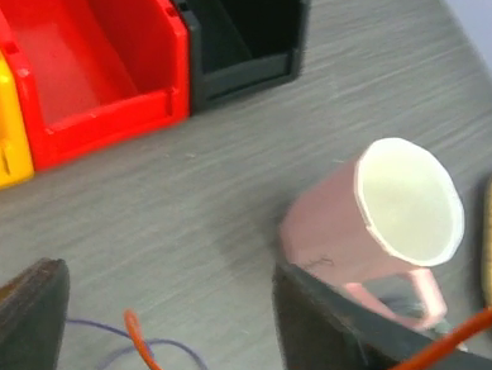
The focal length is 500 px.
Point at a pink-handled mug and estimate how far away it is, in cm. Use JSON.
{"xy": [383, 217], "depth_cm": 35.4}
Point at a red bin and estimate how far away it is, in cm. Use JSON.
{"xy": [91, 34], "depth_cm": 39.4}
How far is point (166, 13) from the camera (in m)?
0.330
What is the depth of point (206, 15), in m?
0.445
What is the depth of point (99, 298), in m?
0.331
